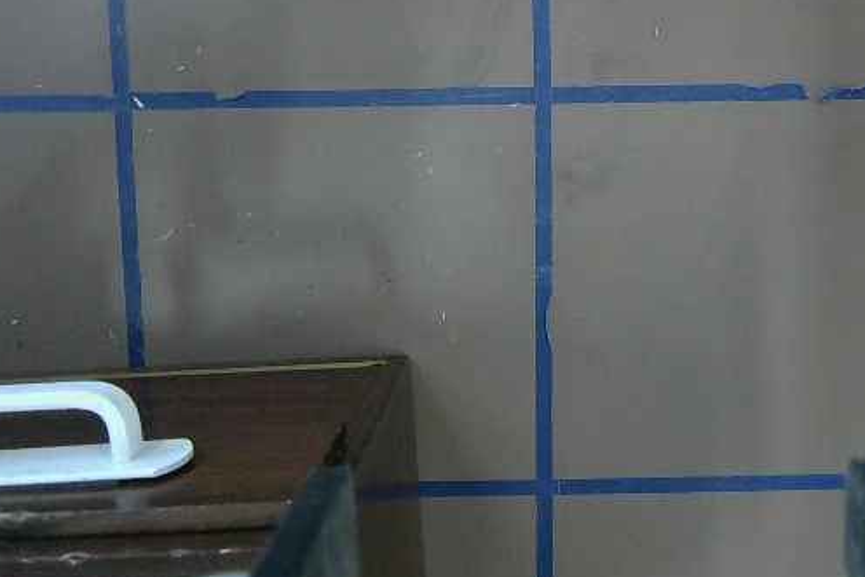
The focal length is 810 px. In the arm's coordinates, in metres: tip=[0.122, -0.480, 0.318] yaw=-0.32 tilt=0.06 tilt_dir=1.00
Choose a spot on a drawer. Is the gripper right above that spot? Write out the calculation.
Drawer: pixel (199, 464)
Spot straight below the gripper: (550, 262)
Gap right in the picture: about -0.159 m
Gap up in the picture: about -0.069 m
Picture right, in the arm's axes = (cos(yaw), sin(yaw)) = (cos(-0.32), sin(-0.32)) = (0.949, -0.315)
Picture up, in the arm's axes = (-sin(yaw), cos(yaw)) = (0.315, 0.949)
Move = gap right * picture right + gap up * picture up = -0.159 * (0.949, -0.315) + (-0.069) * (0.315, 0.949) = (-0.173, -0.015) m
Target = tip + move = (0.122, -0.480) + (-0.173, -0.015) = (-0.051, -0.495) m
Distance to move = sqrt((-0.173)^2 + (-0.015)^2) = 0.174 m
Lined up (within 0.02 m)? 0.174 >= 0.02, so no
